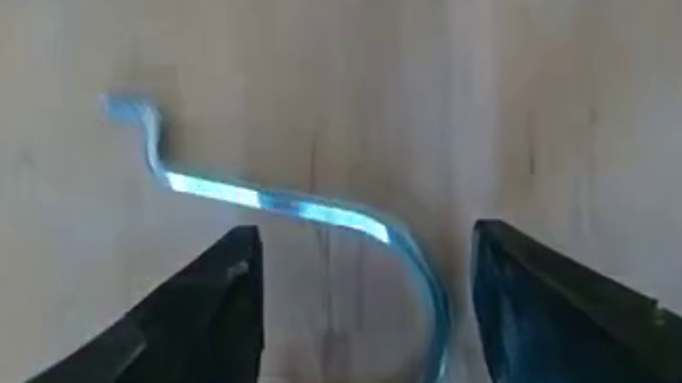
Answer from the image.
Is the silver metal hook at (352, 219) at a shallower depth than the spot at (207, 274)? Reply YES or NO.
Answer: NO
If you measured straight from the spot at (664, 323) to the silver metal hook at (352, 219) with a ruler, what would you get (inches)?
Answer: approximately 2 inches
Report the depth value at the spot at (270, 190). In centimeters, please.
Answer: approximately 11 centimeters
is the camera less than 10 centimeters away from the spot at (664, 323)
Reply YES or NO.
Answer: YES
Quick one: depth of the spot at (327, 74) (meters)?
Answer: approximately 0.12 meters
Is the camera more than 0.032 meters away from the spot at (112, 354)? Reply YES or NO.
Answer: YES
